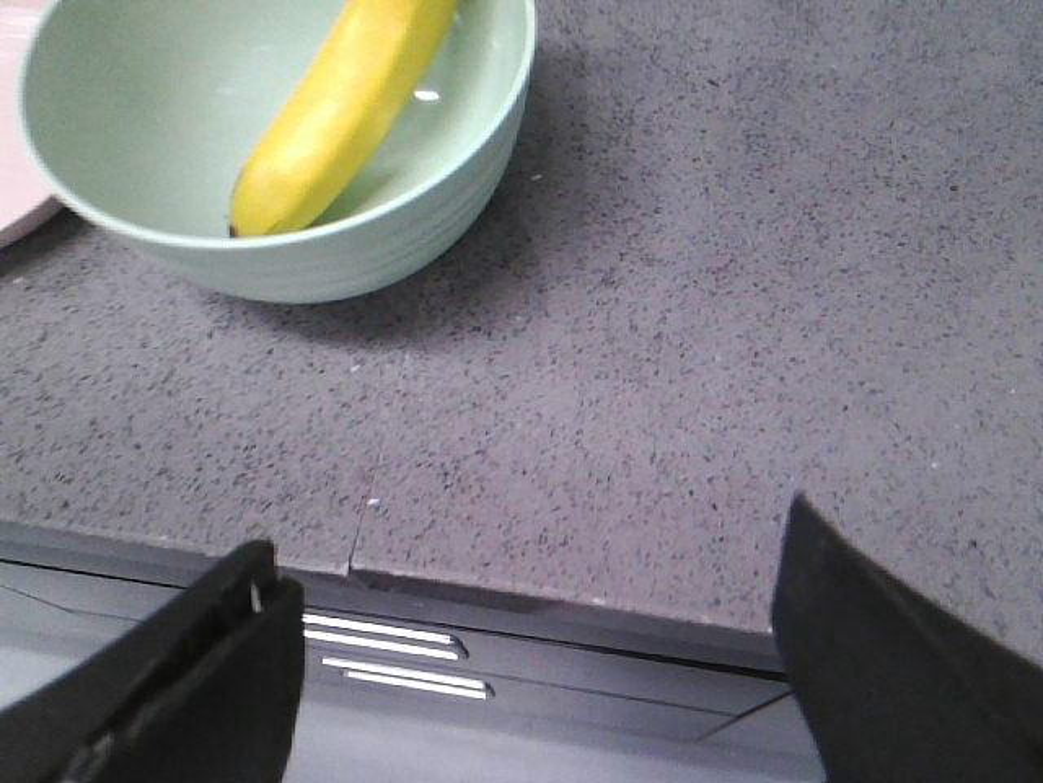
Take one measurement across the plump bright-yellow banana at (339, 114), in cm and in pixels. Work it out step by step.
Actual size ≈ 4.2 cm
Opposite edges: (297, 87), (380, 141)
Size in pixels = sqrt((380 - 297)^2 + (141 - 87)^2) = 99 px
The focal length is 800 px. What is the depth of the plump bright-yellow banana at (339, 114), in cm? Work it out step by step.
Depth = focal length * actual size / size in pixels = 800 * 4.2 / 99 = 33.9 cm
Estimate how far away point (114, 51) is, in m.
0.344
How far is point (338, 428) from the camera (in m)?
0.335
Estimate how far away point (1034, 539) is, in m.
0.297
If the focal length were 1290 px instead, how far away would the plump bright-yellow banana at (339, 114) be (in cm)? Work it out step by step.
Depth = focal length * actual size / size in pixels = 1290 * 4.2 / 99 = 54.7 cm
